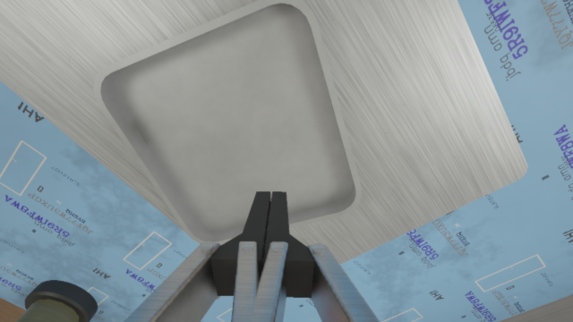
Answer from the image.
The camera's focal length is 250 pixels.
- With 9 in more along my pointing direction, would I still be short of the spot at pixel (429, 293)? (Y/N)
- N
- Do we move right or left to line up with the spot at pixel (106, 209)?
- To center on the spot at pixel (106, 209), the arm must translate left.
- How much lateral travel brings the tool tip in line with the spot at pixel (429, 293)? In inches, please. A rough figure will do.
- The lateral offset of the spot at pixel (429, 293) from the gripper fingertips is 8 in to the right.
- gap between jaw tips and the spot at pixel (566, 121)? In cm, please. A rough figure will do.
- Measured from the fingertips, the spot at pixel (566, 121) is 28 cm away.
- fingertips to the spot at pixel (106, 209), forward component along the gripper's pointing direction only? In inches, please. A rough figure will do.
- The gripper's remaining advance to be level with the spot at pixel (106, 209) is 5 in.
